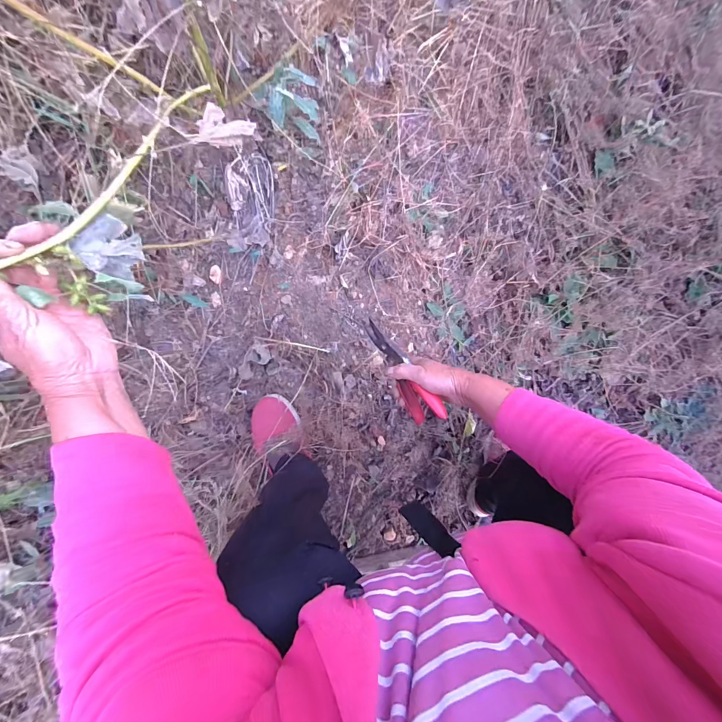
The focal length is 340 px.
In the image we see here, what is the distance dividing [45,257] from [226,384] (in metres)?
0.46

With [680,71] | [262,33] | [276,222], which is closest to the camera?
[262,33]

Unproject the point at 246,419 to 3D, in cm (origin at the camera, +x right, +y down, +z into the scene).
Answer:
(-24.5, 12.6, 74.3)

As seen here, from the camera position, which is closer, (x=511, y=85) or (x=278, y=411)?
(x=278, y=411)

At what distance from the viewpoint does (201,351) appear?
2.429ft

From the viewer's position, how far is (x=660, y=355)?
993 millimetres

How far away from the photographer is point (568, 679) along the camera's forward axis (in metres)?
0.18

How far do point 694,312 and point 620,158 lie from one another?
0.49 m

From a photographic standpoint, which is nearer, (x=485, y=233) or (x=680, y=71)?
(x=485, y=233)

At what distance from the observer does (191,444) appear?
0.75 m

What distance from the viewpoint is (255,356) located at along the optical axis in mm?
720

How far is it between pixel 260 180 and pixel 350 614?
794 mm

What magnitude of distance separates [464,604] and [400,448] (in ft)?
1.95

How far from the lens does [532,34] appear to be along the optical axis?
88.3cm

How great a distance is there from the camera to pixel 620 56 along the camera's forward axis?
36.78 inches

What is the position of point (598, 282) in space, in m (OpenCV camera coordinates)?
(0.631, -0.207, 0.894)

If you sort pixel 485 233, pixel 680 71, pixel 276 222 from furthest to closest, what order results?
pixel 680 71 → pixel 485 233 → pixel 276 222

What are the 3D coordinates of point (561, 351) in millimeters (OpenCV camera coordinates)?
(549, -25, 923)

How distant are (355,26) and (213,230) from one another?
564mm

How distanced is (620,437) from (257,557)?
0.40m

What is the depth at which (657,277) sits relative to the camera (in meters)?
0.94

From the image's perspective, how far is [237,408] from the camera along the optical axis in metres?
0.75
